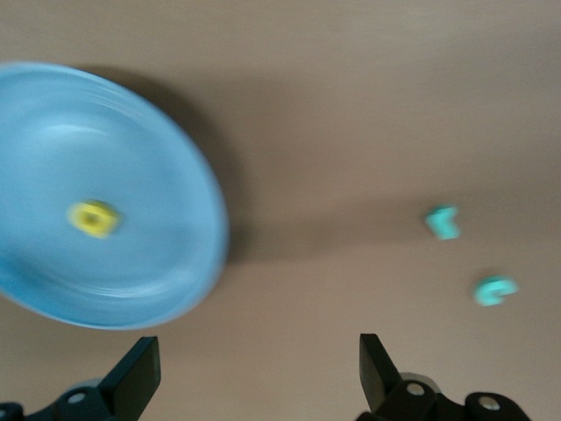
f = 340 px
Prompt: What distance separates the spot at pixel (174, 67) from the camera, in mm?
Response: 212 mm

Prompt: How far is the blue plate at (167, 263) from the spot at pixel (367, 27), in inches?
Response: 8.6 in

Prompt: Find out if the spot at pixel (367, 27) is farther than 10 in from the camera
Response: Nope

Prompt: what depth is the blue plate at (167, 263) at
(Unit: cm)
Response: 27.0 cm

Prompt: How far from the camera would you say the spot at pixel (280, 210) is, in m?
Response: 0.255 m

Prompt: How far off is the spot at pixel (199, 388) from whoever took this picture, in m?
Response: 0.344 m

